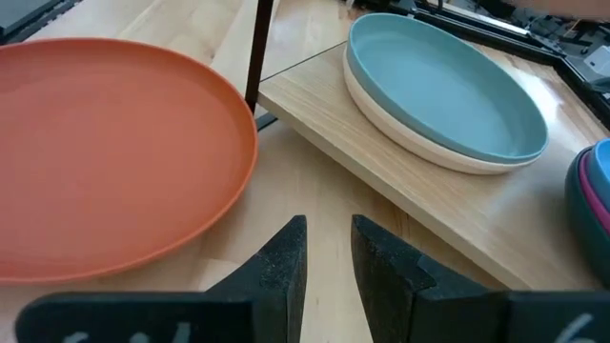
Measured from the camera, the orange plate at 128,128 is 9 inches away.
To aim the arm at the orange plate at 128,128, jog it 5 inches left and 0 inches up.
